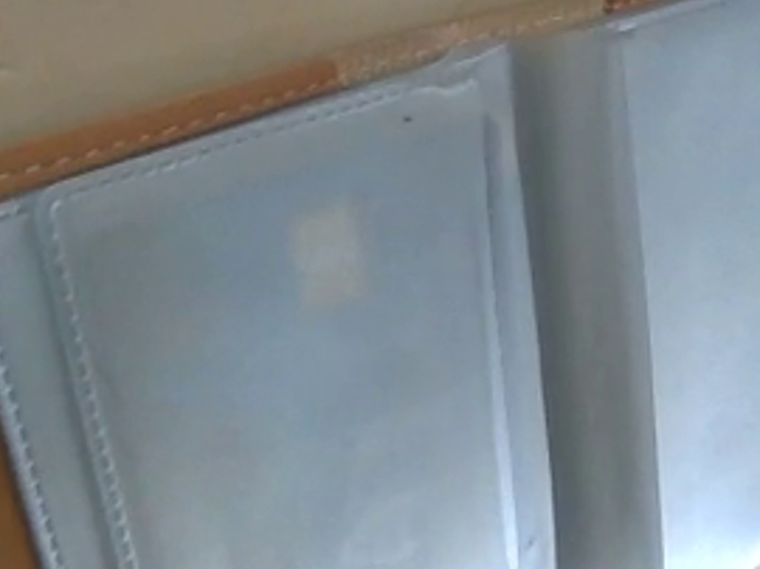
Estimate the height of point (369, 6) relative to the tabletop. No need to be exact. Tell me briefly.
It's 0 centimeters up.
